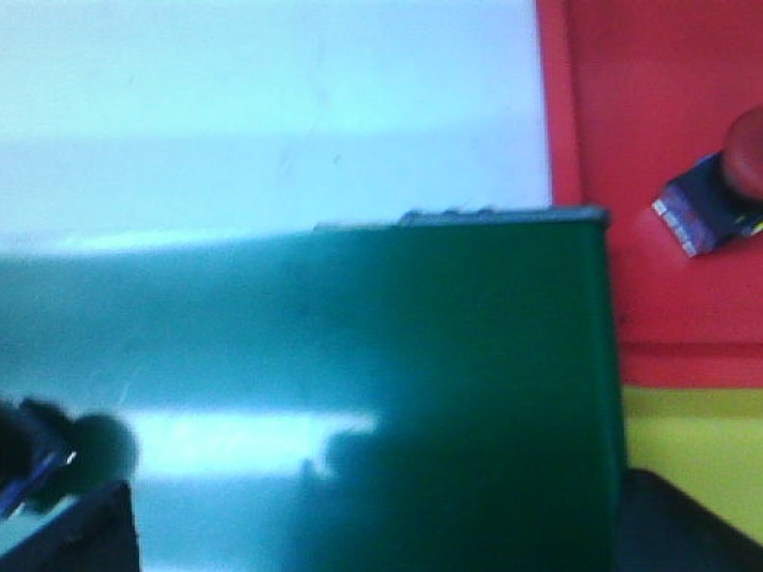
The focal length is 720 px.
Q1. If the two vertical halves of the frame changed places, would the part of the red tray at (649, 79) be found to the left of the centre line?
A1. Yes.

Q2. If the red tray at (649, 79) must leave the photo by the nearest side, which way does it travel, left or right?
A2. Right.

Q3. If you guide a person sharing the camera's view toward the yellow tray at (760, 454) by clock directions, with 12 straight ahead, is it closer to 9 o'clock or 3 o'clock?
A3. 3 o'clock.

